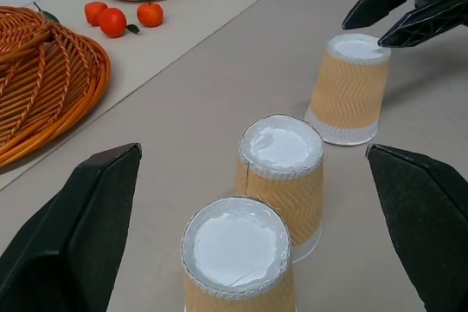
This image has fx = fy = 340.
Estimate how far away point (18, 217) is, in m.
0.273
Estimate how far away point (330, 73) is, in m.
0.293
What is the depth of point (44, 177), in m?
0.304
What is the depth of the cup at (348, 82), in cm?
29.8
